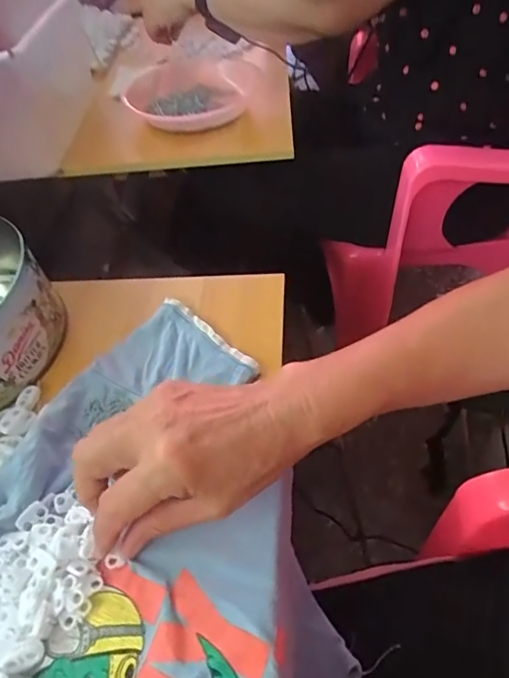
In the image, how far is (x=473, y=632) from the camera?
350mm

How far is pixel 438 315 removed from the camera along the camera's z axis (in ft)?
1.050

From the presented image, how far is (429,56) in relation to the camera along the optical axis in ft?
2.272

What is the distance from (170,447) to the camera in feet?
0.851

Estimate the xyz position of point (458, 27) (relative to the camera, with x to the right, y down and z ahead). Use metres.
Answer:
(0.275, -0.420, 0.677)

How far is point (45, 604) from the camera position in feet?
0.919

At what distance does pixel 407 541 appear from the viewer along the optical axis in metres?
0.818

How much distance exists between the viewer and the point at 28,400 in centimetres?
38.3

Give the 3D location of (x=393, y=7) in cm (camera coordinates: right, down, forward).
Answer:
(18.9, -44.9, 68.1)

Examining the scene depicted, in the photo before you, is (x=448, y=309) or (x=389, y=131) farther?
(x=389, y=131)

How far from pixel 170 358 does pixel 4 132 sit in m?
0.493

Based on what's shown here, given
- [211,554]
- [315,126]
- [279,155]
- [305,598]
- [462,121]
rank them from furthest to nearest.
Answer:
[315,126]
[462,121]
[279,155]
[305,598]
[211,554]

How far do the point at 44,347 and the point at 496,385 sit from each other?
33.9 cm

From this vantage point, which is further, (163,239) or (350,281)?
(163,239)

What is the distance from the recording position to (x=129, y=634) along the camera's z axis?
0.273 meters

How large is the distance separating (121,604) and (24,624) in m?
0.051

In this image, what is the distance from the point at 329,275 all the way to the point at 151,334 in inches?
21.34

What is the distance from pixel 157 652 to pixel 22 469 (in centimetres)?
14.1

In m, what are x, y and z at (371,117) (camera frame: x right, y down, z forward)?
(0.181, -0.342, 0.776)

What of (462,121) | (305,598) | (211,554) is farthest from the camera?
(462,121)

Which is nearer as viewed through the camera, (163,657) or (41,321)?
(163,657)

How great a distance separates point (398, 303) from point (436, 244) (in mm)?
390

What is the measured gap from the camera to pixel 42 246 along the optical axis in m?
1.005
